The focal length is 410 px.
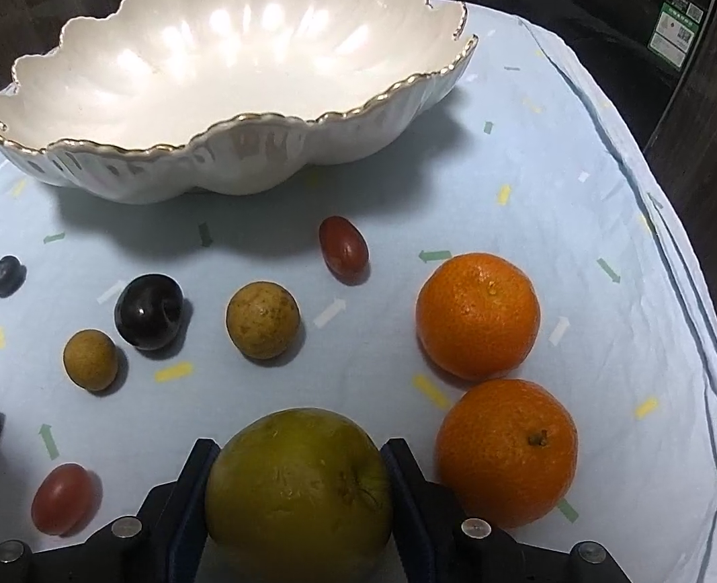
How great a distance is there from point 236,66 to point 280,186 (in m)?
0.138

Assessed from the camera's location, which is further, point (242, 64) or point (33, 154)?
point (242, 64)

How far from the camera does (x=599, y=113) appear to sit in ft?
0.840

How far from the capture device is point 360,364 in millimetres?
146

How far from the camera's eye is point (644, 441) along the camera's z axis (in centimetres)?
13.1

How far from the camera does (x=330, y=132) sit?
0.455ft

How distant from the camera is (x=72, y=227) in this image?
7.04 inches

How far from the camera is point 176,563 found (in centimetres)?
5.9

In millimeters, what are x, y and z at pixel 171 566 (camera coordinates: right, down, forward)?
(-33, 49, 57)

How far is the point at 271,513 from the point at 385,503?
27 mm

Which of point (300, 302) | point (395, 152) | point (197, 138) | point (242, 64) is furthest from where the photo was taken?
point (242, 64)

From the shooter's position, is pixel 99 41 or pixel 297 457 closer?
pixel 297 457

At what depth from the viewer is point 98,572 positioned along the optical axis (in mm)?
48

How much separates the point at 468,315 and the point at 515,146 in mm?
149

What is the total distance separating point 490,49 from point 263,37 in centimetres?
18.8

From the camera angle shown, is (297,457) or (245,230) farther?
(245,230)

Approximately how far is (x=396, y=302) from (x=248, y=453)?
9.2 centimetres

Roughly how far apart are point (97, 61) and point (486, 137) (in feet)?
0.909

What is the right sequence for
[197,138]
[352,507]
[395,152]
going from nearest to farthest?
1. [352,507]
2. [197,138]
3. [395,152]

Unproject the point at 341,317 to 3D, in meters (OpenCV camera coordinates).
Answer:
(-0.007, 0.010, 0.157)

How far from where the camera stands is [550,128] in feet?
0.791

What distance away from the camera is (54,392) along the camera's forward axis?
13.0 centimetres

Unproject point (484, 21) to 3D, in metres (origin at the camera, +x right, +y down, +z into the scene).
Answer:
(0.134, -0.271, 0.337)
